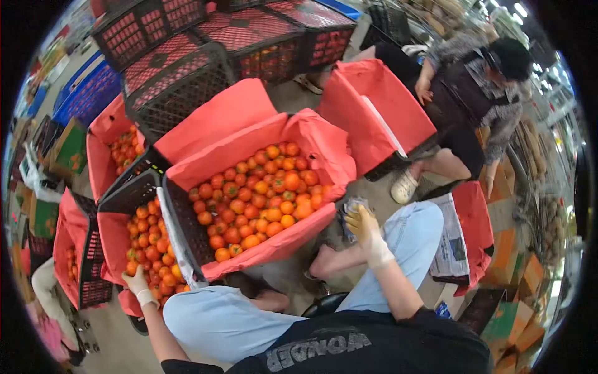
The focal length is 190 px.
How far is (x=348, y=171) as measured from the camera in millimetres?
692

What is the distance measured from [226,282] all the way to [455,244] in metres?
0.956

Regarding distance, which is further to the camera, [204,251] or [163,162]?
[163,162]

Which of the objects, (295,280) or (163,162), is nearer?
(163,162)

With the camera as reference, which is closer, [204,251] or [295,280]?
[204,251]

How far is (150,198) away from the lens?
2.025 feet

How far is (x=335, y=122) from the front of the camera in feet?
2.710

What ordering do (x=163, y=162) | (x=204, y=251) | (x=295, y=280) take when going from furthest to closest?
(x=295, y=280)
(x=163, y=162)
(x=204, y=251)

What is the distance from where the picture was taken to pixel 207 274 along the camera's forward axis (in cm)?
42.1

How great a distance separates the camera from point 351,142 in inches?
31.24

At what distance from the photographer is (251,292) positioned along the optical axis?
2.027 ft

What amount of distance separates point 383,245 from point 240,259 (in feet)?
1.158

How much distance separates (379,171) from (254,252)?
2.012ft

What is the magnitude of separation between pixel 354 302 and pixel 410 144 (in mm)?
793

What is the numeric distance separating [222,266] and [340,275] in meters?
0.507

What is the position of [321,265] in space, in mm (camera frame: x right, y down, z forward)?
(85, 247, 623)

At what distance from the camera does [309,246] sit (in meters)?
0.769

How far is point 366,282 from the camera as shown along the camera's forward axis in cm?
48.0

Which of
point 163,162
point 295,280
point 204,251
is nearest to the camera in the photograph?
point 204,251

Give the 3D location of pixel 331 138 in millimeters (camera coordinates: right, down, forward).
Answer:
(115, -179, 613)

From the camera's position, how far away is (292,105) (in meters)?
1.016

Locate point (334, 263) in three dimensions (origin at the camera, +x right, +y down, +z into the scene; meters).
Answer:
(0.123, 0.229, 0.590)

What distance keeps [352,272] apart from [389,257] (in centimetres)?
39.9
